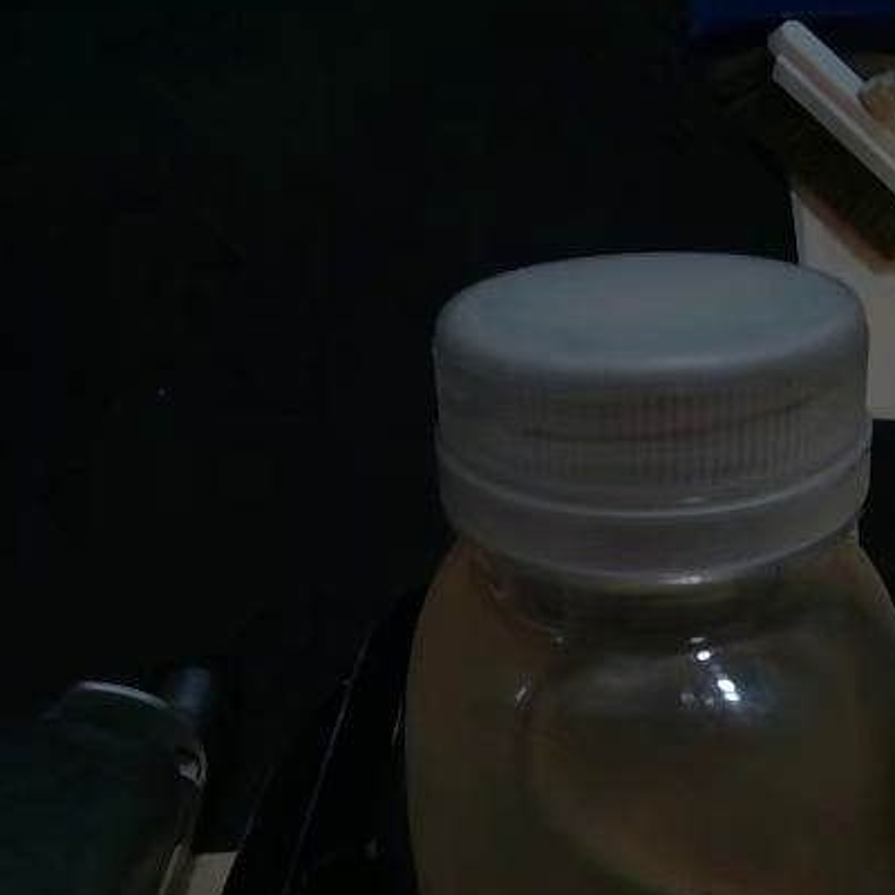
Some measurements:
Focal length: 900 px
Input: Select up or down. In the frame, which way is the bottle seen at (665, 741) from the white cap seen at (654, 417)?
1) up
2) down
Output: 2
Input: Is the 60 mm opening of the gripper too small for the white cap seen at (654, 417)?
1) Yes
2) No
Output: 2
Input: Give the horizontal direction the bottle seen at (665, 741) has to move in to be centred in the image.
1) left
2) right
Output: 1
